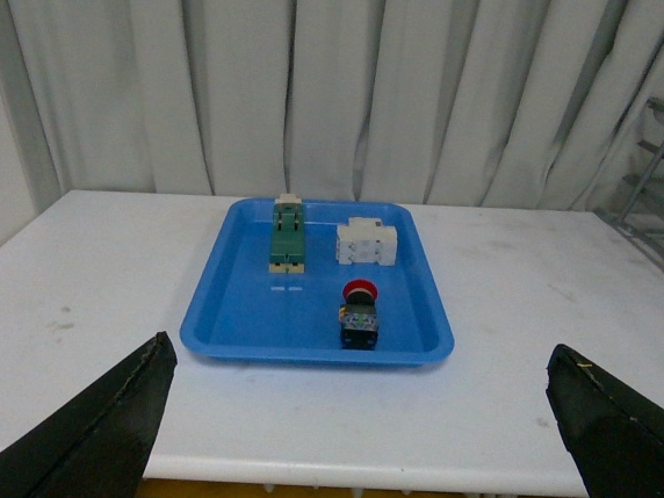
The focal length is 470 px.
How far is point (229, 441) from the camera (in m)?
0.380
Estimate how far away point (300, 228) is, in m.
0.615
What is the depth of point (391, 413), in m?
0.407
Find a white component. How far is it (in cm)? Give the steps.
Position in the image: (365, 240)
Edge pixels: (337, 240), (396, 242)
Apparent span = sqrt((396 - 337)^2 + (242 - 240)^2) = 59 px
Actual span ≈ 7.5 cm
Depth = focal length * actual span / apparent span = 470 * 7.5 / 59 = 59.7 cm
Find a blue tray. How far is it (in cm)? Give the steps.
Position in the image: (249, 314)
Edge pixels: (201, 277), (434, 286)
Apparent span = sqrt((434 - 201)^2 + (286 - 277)^2) = 233 px
Actual span ≈ 26.1 cm
Depth = focal length * actual span / apparent span = 470 * 26.1 / 233 = 52.6 cm
